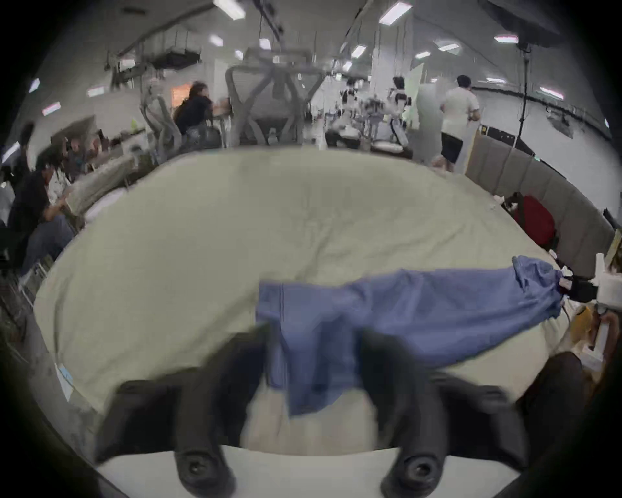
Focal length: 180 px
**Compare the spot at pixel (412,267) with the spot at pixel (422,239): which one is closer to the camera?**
The spot at pixel (412,267)

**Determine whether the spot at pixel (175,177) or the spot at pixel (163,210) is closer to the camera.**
The spot at pixel (163,210)

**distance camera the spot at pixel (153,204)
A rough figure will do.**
40 cm

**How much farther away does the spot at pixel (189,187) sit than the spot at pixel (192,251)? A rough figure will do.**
22 cm

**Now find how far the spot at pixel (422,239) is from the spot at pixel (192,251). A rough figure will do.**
43 cm

